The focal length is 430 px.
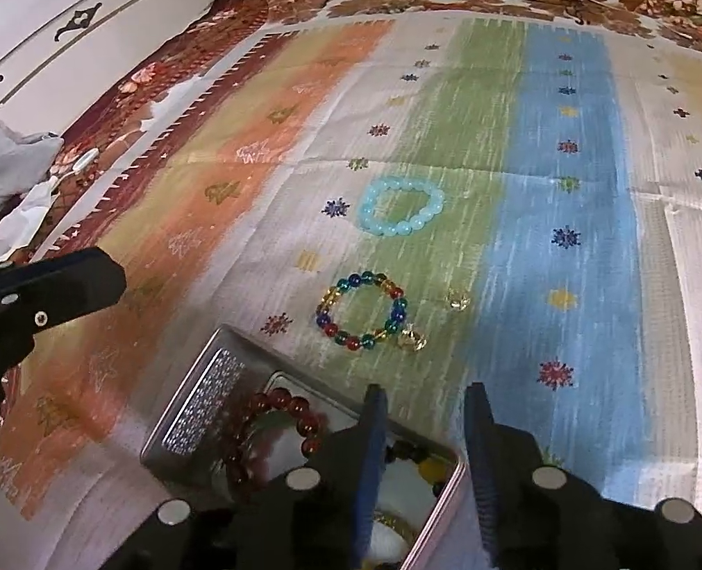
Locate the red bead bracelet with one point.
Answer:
(276, 424)

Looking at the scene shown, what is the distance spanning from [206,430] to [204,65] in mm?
711

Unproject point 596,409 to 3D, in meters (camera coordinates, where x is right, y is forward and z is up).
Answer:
(0.137, 0.205, -0.071)

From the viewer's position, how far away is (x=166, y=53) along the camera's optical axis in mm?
808

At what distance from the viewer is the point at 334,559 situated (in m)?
0.062

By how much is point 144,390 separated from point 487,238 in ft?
0.925

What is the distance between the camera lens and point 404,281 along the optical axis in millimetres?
304

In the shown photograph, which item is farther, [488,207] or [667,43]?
[667,43]

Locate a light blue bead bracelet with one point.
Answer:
[402, 205]

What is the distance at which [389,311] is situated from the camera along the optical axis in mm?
292

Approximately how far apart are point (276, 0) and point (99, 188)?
0.659 meters

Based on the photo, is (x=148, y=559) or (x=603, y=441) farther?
(x=603, y=441)

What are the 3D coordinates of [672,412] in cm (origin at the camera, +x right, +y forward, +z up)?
(18.0, 18.4, -7.4)

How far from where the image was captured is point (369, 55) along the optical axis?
21.77 inches

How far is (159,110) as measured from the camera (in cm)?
62.3

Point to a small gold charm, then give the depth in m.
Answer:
[457,300], 0.283 m

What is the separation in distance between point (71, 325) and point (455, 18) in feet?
2.270

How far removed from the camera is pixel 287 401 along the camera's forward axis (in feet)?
0.804

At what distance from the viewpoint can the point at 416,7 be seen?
0.662m

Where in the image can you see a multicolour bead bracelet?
[362, 309]

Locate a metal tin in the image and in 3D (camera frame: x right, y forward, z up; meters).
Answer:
[199,396], at (-0.085, 0.219, -0.060)

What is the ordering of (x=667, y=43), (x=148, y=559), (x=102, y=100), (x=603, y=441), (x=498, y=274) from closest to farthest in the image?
(x=148, y=559)
(x=603, y=441)
(x=498, y=274)
(x=667, y=43)
(x=102, y=100)
